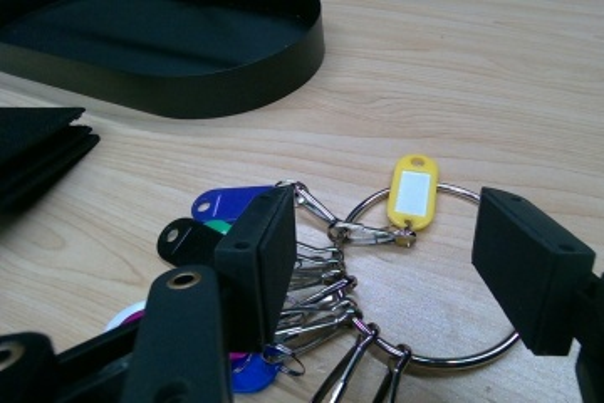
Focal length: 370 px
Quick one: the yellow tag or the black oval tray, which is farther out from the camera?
black oval tray
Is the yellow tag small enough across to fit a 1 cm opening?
no
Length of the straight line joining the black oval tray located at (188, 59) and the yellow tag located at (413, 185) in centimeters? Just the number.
20.4
